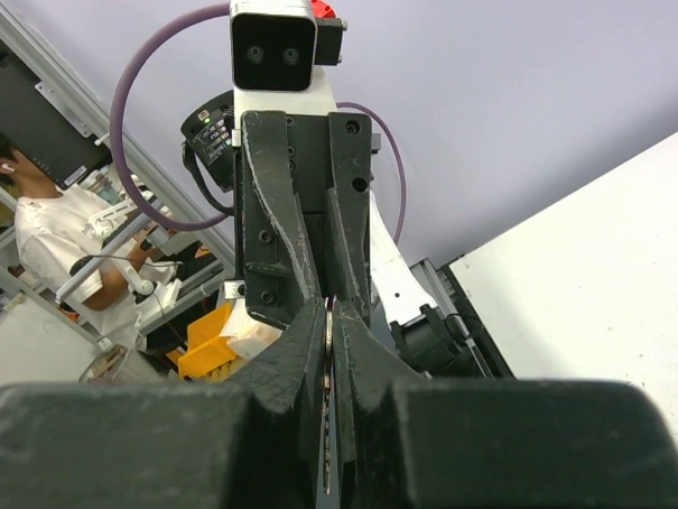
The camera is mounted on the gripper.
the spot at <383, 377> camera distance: 82 mm
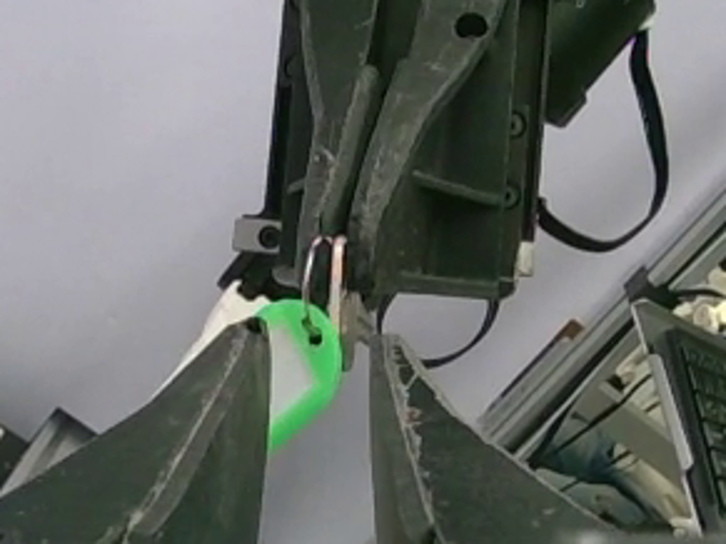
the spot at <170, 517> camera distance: 79 mm
